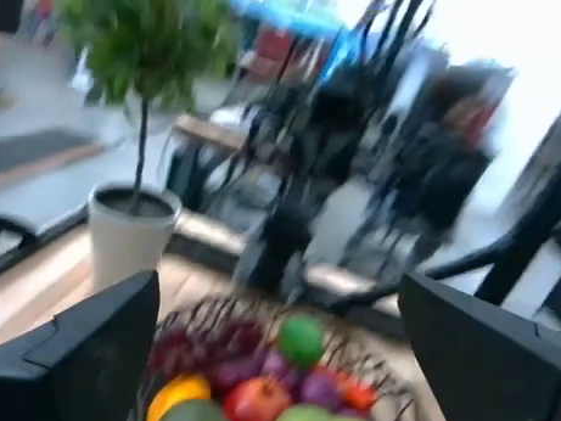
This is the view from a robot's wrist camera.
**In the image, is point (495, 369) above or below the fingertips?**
Below.

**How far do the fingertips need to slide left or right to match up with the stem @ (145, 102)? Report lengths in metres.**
0.138 m to the left.

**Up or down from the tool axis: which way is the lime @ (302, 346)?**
Down.

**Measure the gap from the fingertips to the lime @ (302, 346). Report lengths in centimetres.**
About 38.2 cm.

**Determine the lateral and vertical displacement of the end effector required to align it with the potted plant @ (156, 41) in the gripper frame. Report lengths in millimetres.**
114 mm to the left, 94 mm up.

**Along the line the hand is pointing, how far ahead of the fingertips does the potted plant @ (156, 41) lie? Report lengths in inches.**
About 14.3 in.

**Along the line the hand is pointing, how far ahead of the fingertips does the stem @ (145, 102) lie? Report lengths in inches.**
About 15.4 in.

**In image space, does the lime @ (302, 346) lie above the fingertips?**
No.

